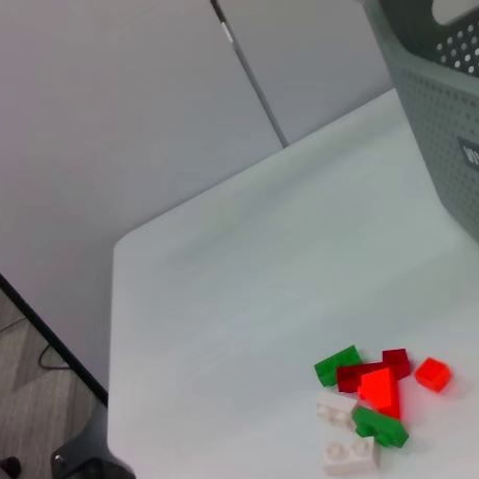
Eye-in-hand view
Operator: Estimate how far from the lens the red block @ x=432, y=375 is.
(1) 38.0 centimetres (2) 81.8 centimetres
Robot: 1
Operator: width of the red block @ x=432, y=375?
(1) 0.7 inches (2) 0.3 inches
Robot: 1
